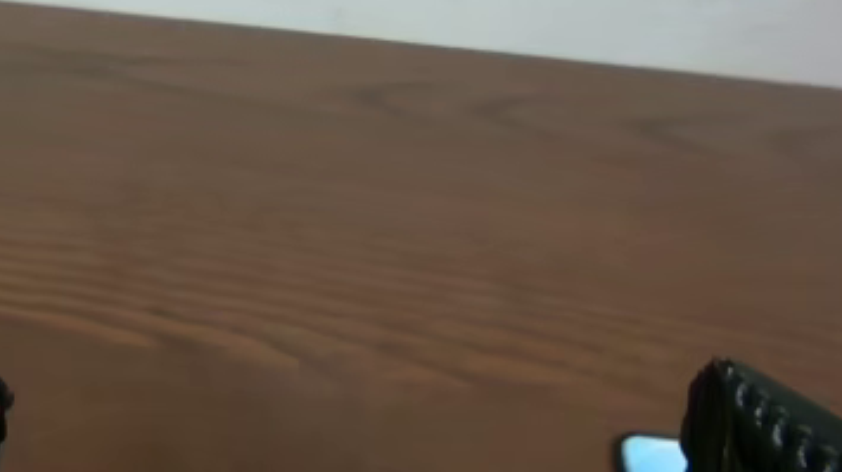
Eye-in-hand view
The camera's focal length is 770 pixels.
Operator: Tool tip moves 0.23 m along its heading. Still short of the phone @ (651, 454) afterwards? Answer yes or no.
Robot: no
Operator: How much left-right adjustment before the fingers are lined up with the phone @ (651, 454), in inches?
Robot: right 4.6 in
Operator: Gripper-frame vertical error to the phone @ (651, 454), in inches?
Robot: down 6.4 in
